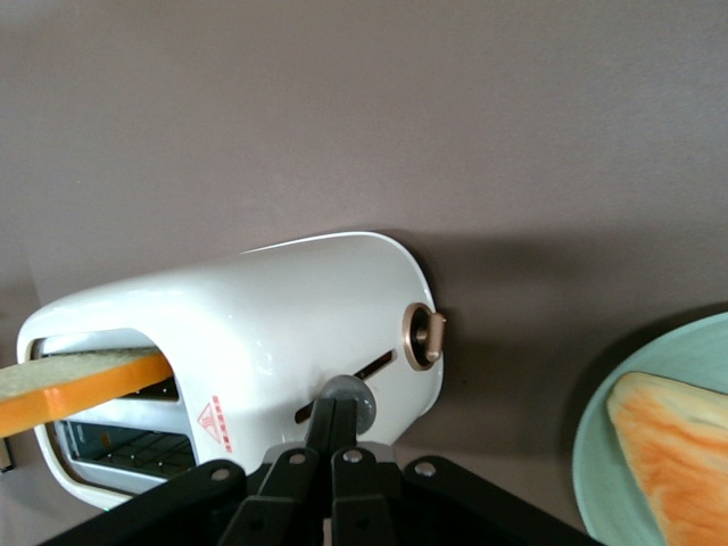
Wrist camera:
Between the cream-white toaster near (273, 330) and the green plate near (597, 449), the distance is 19.5 cm.
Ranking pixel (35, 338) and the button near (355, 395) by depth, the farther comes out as pixel (35, 338).
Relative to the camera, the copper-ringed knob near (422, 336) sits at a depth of 25.5 cm.
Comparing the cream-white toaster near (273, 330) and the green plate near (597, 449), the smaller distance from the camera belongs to the cream-white toaster.
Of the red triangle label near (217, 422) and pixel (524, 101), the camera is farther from pixel (524, 101).
